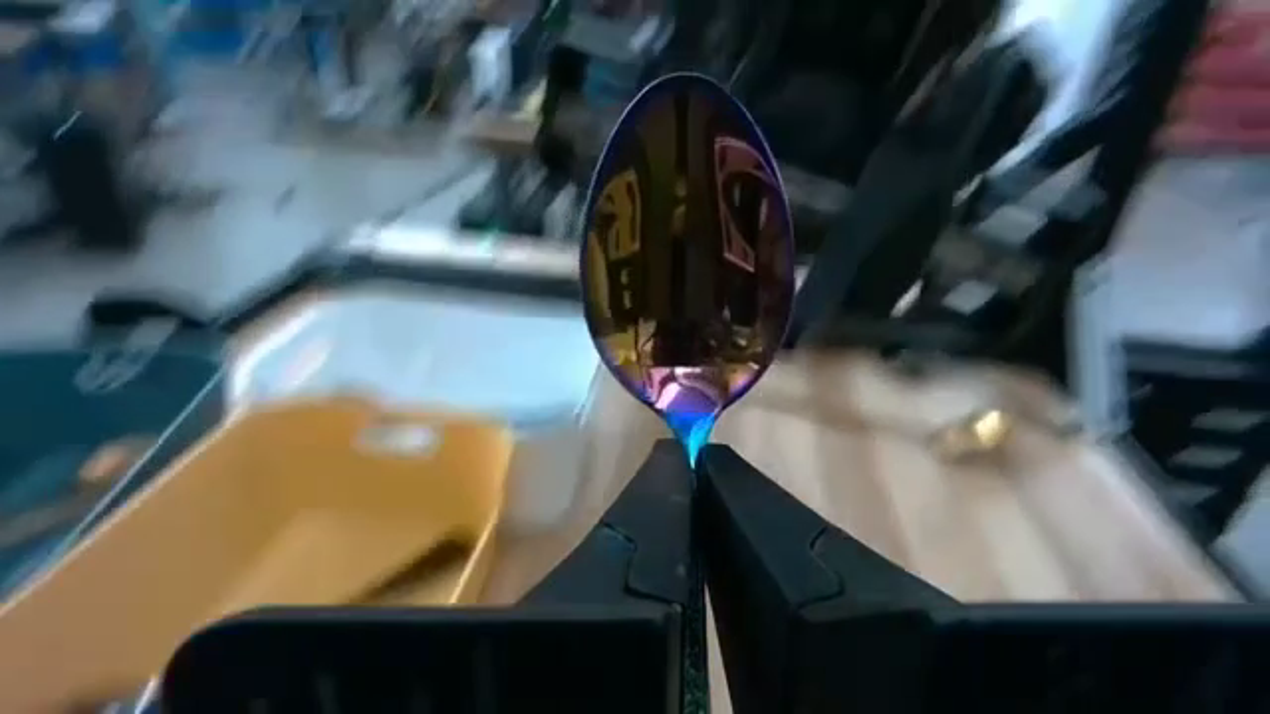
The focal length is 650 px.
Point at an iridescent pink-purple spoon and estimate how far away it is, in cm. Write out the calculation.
Location: (691, 250)
Endpoints: (580, 258), (792, 258)
Apparent size = 792 - 580 = 212 px
Actual size: about 3.6 cm
Depth = focal length * actual size / apparent size = 650 * 3.6 / 212 = 11.0 cm
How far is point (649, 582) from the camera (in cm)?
6.1
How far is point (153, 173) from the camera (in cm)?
361.2
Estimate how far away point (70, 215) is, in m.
2.78
